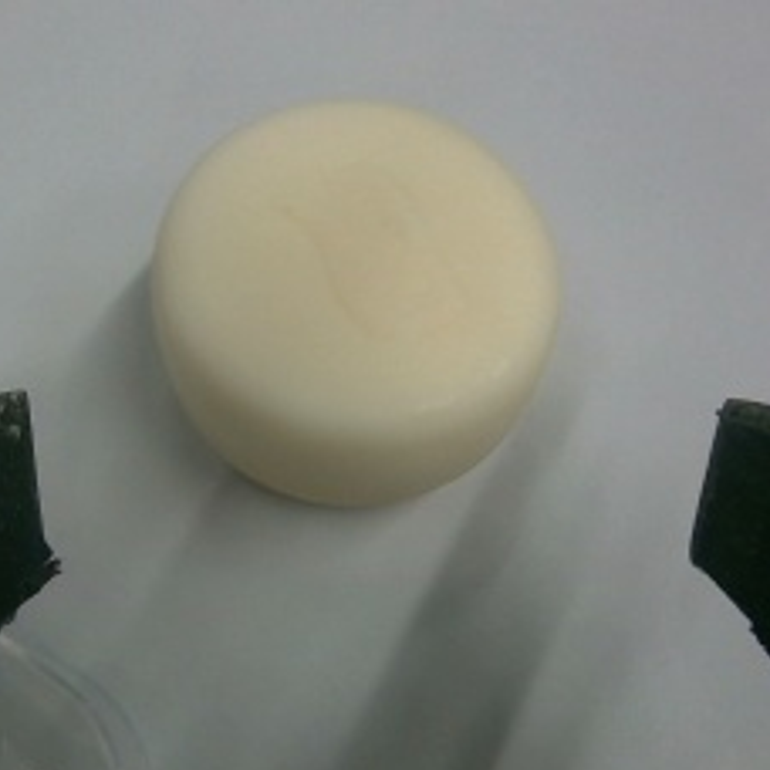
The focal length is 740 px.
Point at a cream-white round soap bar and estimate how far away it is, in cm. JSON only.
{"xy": [356, 278], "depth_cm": 10.9}
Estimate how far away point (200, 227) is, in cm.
11.2
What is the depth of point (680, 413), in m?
0.14
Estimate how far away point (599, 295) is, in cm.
15.3
